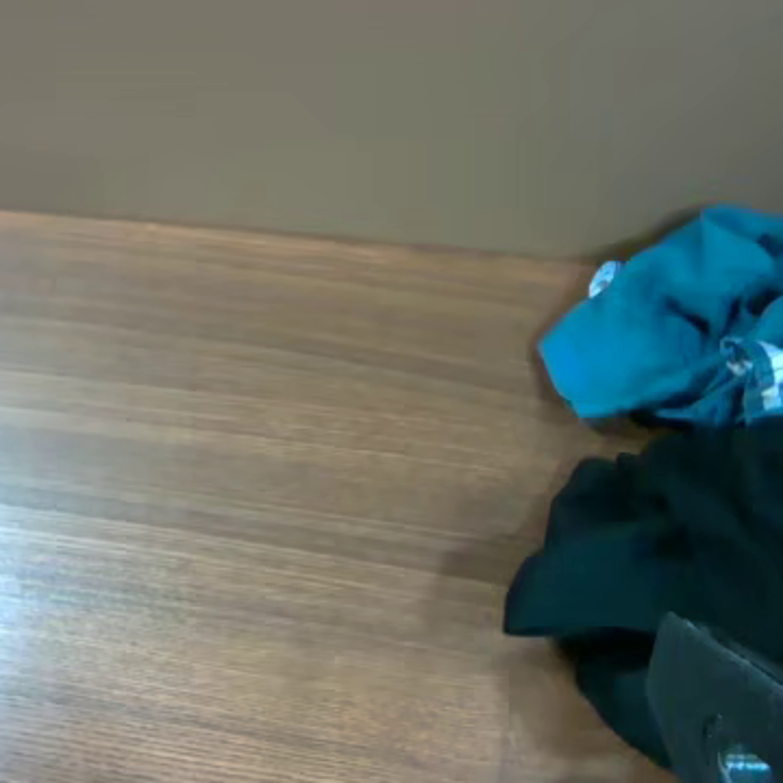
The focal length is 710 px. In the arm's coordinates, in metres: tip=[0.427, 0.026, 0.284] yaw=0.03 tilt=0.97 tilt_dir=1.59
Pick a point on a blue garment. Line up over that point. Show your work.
Blue garment: pixel (718, 338)
Spot straight below the gripper: (313, 766)
Error right in the image ≈ 0.250 m
Error up in the image ≈ 0.240 m
Image right, in the arm's axes = (cos(yaw), sin(yaw)) = (cos(0.03), sin(0.03)) = (1.000, 0.030)
Image up, in the arm's axes = (-sin(yaw), cos(yaw)) = (-0.030, 1.000)
Move = error right · image right + error up · image up = 0.250 · (1.000, 0.030) + 0.240 · (-0.030, 1.000) = (0.243, 0.247) m
Goal = tip + move = (0.427, 0.026) + (0.243, 0.247) = (0.670, 0.273) m
Distance to move = √(0.243² + 0.247²) = 0.346 m
Lined up before the move (within 0.02 m)? 0.346 ≥ 0.02, so no
